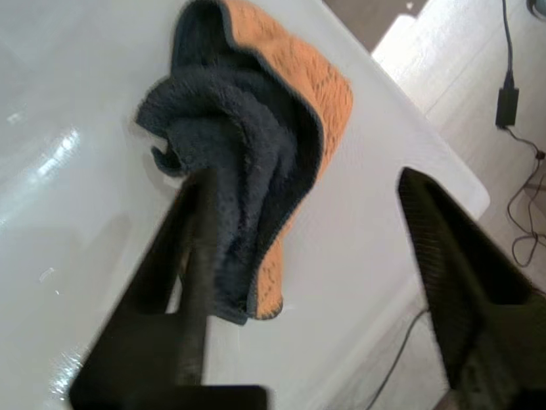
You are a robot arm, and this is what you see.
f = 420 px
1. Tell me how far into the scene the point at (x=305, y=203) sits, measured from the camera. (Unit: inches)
approx. 10.0 in
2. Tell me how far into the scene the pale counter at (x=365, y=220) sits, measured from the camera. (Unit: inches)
approx. 10.4 in
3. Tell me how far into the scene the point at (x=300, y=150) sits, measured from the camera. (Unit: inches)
approx. 7.9 in
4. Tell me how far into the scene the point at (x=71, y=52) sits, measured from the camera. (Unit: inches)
approx. 8.5 in
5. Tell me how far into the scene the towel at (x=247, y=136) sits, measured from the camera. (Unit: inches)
approx. 7.5 in
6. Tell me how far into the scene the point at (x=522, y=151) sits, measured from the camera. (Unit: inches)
approx. 49.0 in
